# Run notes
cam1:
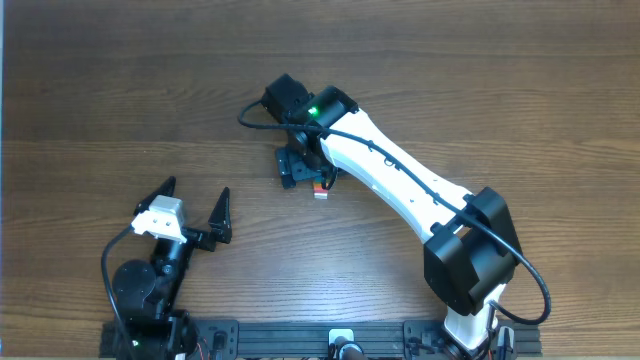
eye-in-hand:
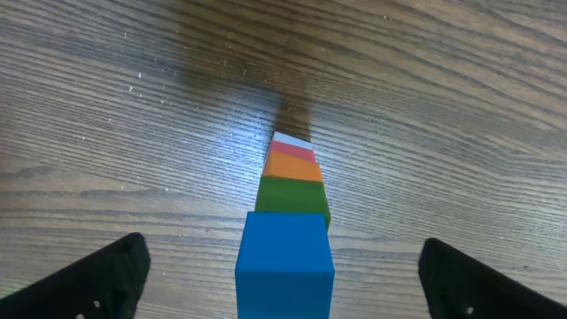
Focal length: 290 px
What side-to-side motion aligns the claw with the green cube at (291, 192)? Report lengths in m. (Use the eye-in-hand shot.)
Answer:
Right by 0.001 m
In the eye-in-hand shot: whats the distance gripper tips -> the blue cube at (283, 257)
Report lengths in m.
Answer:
0.009 m
